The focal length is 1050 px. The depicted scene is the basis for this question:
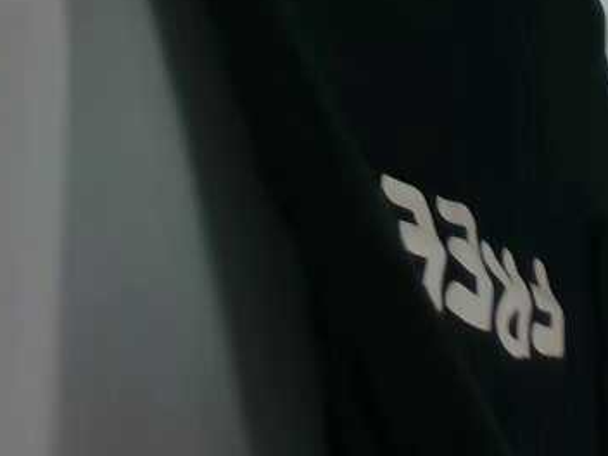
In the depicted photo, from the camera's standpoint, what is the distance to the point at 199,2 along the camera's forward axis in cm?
33.2

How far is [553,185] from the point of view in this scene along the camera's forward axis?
53.6cm

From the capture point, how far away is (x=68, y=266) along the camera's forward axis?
254 mm

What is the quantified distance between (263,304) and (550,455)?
18.4 centimetres

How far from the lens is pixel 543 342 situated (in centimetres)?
46.4

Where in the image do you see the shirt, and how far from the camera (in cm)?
(446,85), 46.6 cm

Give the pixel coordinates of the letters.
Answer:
(472, 266)

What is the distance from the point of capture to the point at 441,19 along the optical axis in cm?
48.2

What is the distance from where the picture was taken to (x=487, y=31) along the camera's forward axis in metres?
0.527

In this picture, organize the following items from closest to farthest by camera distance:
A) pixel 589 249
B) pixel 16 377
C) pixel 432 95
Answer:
pixel 16 377 < pixel 432 95 < pixel 589 249

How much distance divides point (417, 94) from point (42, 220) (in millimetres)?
223

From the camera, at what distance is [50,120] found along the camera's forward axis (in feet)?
0.866

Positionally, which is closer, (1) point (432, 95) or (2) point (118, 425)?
(2) point (118, 425)

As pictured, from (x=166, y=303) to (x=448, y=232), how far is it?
6.75 inches

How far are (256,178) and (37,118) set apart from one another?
3.34 inches

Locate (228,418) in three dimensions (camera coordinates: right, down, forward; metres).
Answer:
(-0.020, 0.051, 0.285)

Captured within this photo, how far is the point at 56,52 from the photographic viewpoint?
0.893 feet

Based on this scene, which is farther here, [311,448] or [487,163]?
[487,163]

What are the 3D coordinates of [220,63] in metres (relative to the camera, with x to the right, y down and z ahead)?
(-0.027, -0.052, 0.331)
